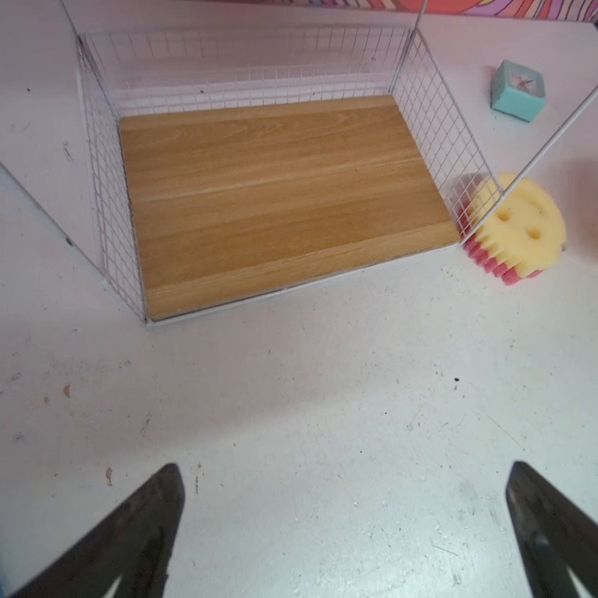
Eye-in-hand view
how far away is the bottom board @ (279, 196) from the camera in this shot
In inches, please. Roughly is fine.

roughly 12 in

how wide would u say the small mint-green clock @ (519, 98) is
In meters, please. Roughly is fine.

roughly 0.07 m

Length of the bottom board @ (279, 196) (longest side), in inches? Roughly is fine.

roughly 11 in

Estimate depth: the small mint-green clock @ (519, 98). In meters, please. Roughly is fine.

roughly 0.43 m

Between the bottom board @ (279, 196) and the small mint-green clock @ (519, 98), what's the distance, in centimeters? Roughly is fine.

roughly 34 cm

